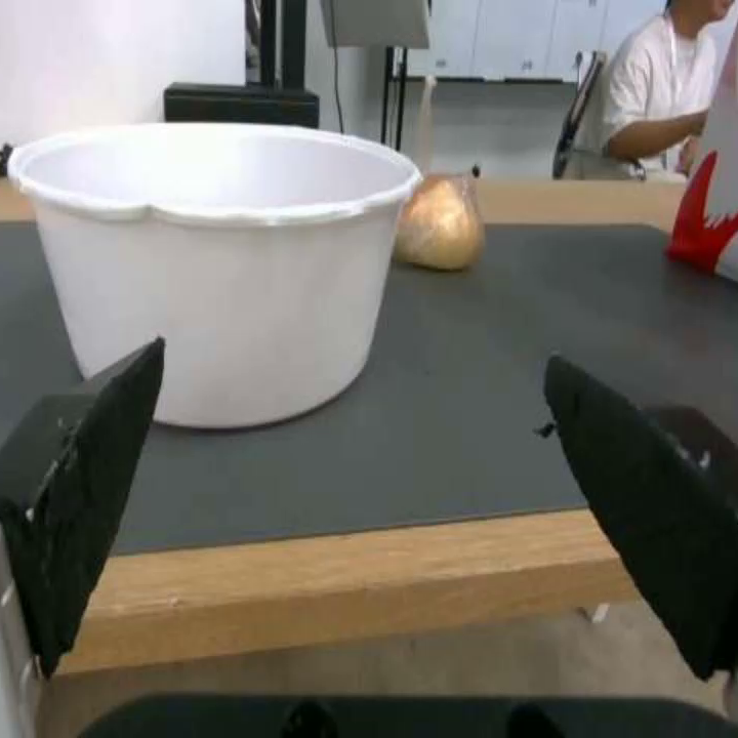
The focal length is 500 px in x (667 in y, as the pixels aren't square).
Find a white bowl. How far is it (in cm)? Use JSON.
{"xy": [218, 260], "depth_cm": 21.4}
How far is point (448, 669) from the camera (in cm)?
107.0
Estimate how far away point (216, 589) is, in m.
0.200
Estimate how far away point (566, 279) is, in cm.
46.5
